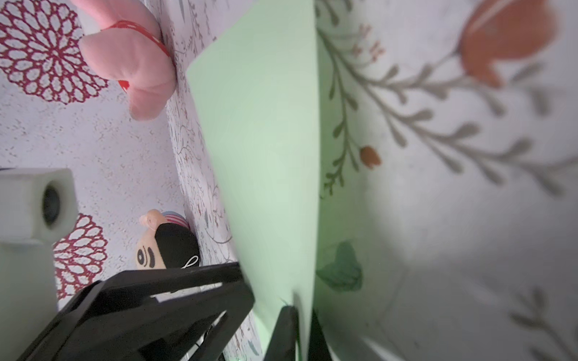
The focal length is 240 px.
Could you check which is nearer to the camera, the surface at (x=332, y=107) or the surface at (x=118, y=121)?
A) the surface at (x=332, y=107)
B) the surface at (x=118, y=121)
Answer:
A) the surface at (x=332, y=107)
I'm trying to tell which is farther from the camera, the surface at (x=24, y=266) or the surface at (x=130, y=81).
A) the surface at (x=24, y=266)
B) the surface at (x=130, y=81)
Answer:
B) the surface at (x=130, y=81)
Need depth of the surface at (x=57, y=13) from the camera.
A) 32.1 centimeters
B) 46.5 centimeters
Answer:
B) 46.5 centimeters
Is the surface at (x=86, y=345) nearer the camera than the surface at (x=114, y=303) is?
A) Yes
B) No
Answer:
A) Yes
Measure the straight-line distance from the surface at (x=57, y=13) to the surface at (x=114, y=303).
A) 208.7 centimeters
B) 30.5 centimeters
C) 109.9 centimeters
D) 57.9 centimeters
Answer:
D) 57.9 centimeters
